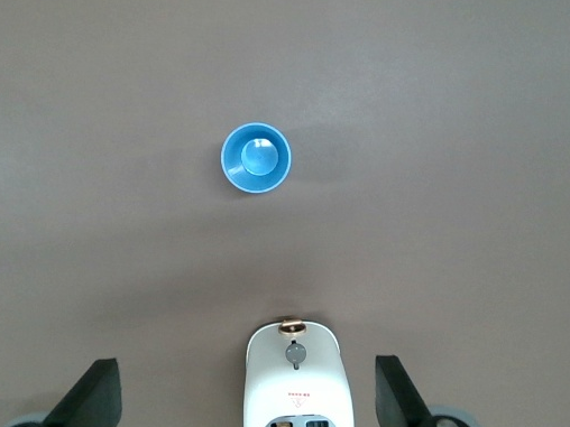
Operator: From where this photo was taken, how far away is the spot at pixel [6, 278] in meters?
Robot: 0.644
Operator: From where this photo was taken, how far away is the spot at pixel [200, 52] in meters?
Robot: 0.593
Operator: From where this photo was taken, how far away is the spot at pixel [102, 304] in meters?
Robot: 0.650
